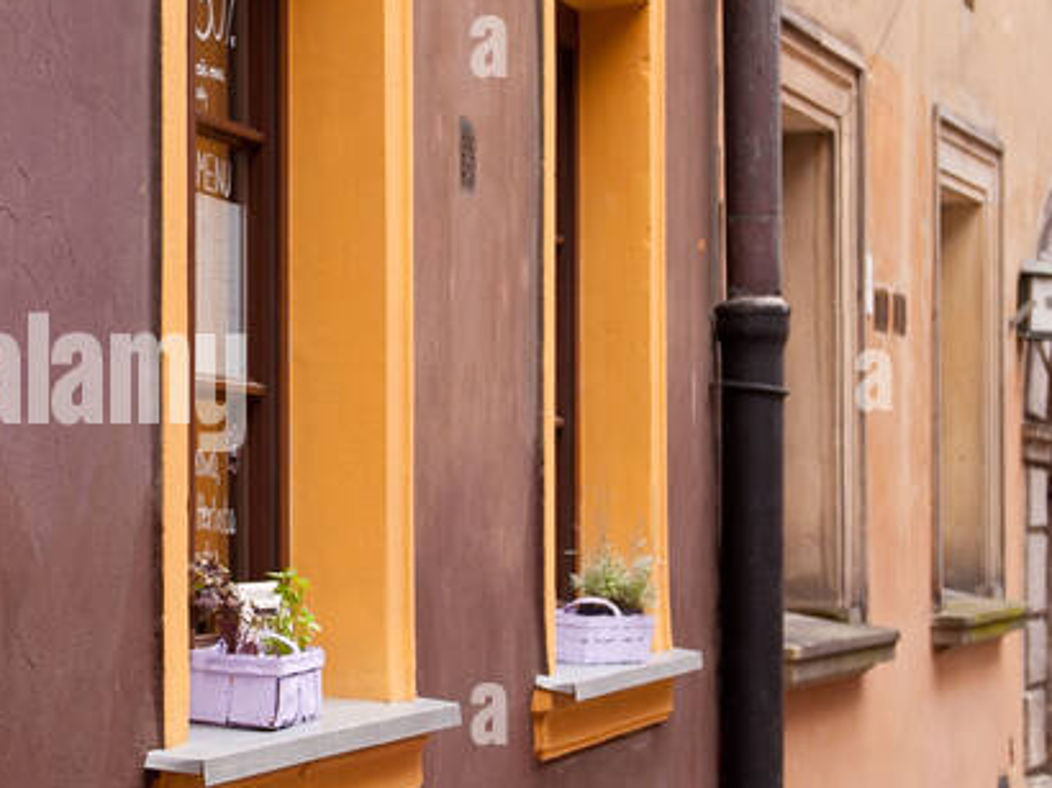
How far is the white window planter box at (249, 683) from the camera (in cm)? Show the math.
Edges: (189, 686), (323, 691)
Real span ≈ 23.0 cm
Apparent span = √((323 − 189)² + (691 − 686)²) = 134 px
Focal length ≈ 3240 px
Depth = focal length × real span / apparent span = 3240 × 23.0 / 134 = 556.1 cm
